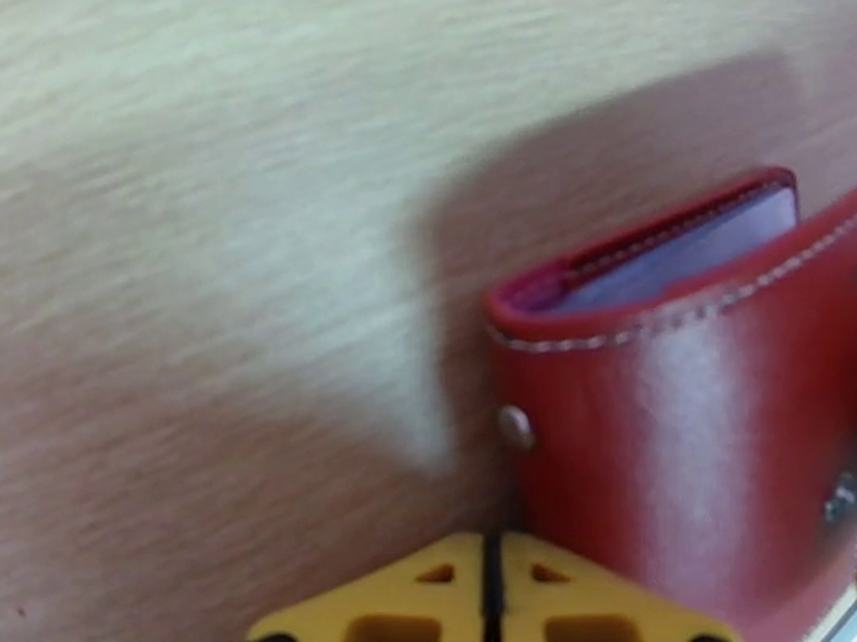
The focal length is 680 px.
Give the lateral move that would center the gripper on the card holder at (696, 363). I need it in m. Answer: right 0.023m
